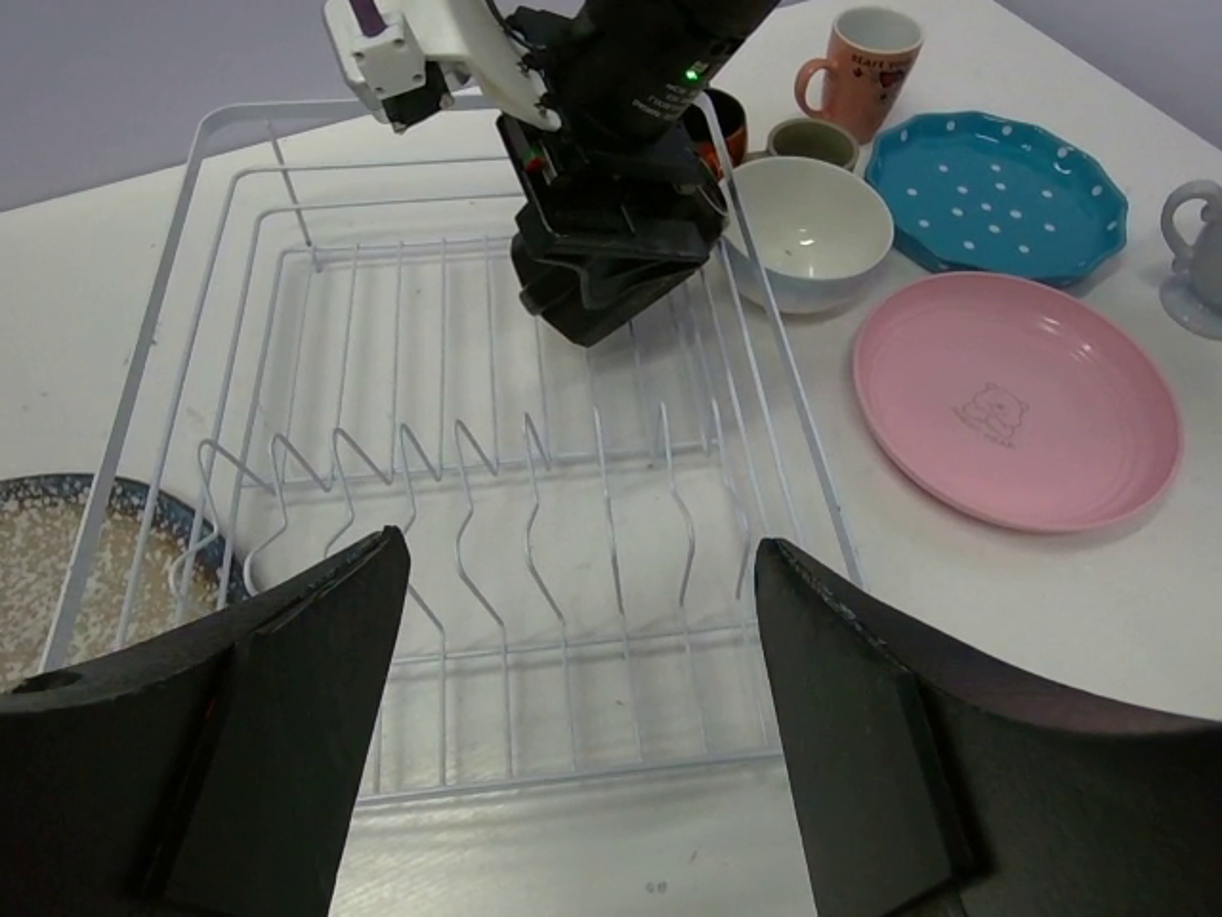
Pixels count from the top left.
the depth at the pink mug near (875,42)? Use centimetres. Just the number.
58.0
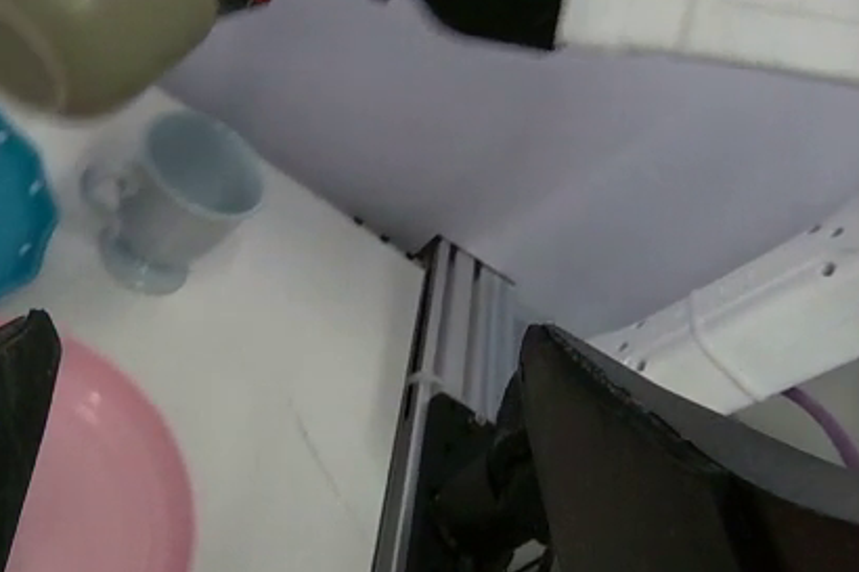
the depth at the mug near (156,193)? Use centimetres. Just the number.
47.2
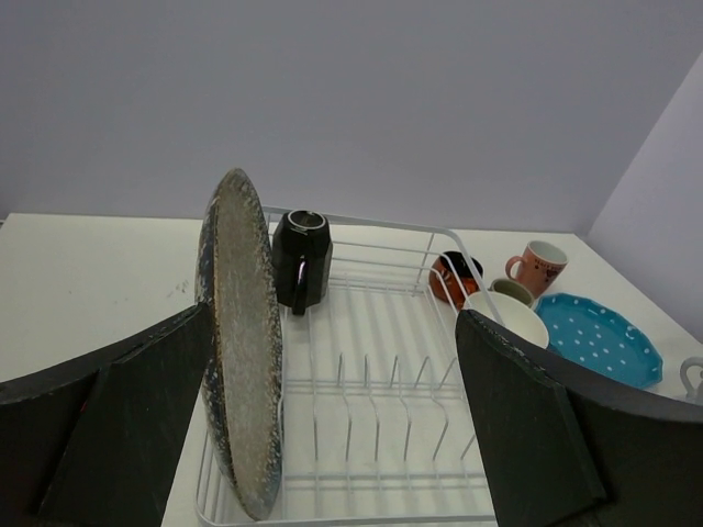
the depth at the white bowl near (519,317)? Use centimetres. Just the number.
61.0
